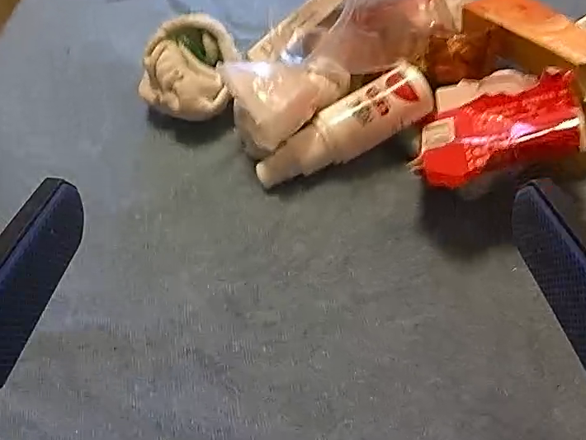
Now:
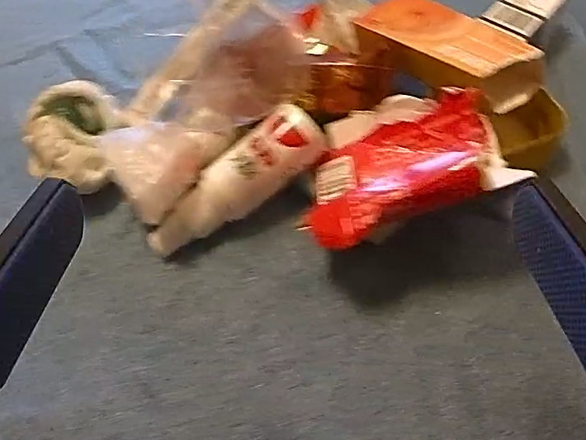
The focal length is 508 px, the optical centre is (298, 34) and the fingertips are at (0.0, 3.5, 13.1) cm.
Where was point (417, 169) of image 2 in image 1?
[524, 127]
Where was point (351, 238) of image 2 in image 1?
[461, 179]
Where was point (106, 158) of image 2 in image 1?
[224, 88]
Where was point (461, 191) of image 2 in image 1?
[560, 149]
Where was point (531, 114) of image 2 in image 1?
out of view
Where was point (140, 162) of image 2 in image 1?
[267, 91]
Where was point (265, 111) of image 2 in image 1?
[384, 66]
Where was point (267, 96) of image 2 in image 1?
[385, 56]
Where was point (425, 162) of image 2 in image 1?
[524, 128]
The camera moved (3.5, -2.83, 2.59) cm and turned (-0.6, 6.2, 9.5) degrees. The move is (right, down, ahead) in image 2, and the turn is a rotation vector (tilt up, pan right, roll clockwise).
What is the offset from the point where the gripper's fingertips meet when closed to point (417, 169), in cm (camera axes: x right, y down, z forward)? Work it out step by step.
In image 1: (524, 127)
Lens distortion: significant, but it mostly cancels in the depth
Corrected for the turn = (524, 127) rotated by (0.6, -6.2, -9.5) degrees = (472, 85)
Parallax in y = 85 − 169 = -84 px
Pixels from centre = 85 − 34 = 51 px
Depth = (focal length × move down − pixels from centre × move ahead) ÷ parallax = (508 × (-2.83) − 51 × 2.59) ÷ (-84) = (-1437.64 − 132.09) ÷ (-84) = -1569.73 ÷ (-84) = 18.7 cm
Right of the camera ≈ 4.6 cm
Down from the camera ≈ 5.2 cm
Offset = (right, down, depth) − fingertips = (4.6, 5.2, 18.7) − (0.0, 3.5, 13.1) = (4.6, 1.7, 5.6) cm
Would closing now pinch that exact spot? no
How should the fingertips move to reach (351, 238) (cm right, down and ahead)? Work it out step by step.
In image 1: (461, 179)
Lens distortion: significant, but it mostly cancels in the depth
Corrected for the turn = (461, 179) rotated by (0.6, -6.2, -9.5) degrees = (422, 146)
Parallax in y = 146 − 238 = -92 px
Pixels from centre = 146 − 34 = 112 px
Depth = (focal length × move down − pixels from centre × move ahead) ÷ parallax = (508 × (-2.83) − 112 × 2.59) ÷ (-92) = (-1437.64 − 290.08) ÷ (-92) = -1727.72 ÷ (-92) = 18.8 cm
Right of the camera ≈ 2.1 cm
Down from the camera ≈ 8.1 cm
Offset = (right, down, depth) − fingertips = (2.1, 8.1, 18.8) − (0.0, 3.5, 13.1) = (2.1, 4.6, 5.7) cm
Would closing now pinch that exact spot? no
